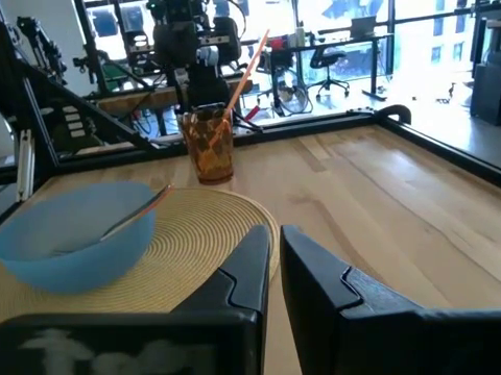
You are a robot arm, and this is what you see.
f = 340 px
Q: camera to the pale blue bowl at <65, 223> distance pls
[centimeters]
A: The depth is 43 centimeters.
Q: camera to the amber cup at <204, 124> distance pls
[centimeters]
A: The depth is 53 centimeters.
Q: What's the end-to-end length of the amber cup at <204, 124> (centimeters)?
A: close to 12 centimeters
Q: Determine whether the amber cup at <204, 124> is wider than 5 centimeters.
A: Yes.
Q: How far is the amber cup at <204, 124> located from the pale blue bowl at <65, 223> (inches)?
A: I get 9 inches.
